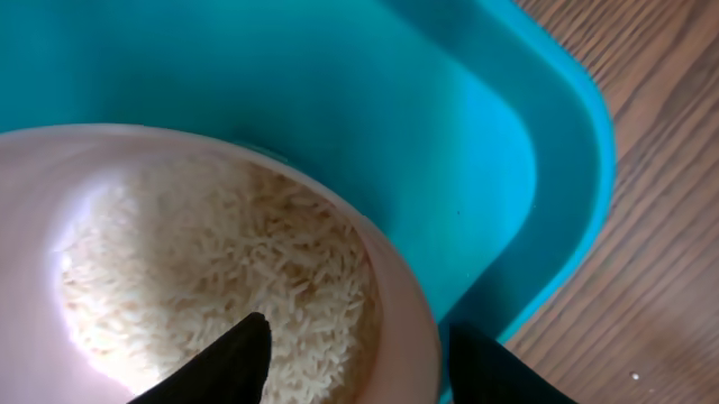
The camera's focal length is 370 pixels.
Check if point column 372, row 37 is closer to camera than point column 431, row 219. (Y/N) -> Y
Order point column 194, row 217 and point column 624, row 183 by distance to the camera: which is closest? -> point column 194, row 217
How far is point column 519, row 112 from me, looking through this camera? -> 0.107 meters
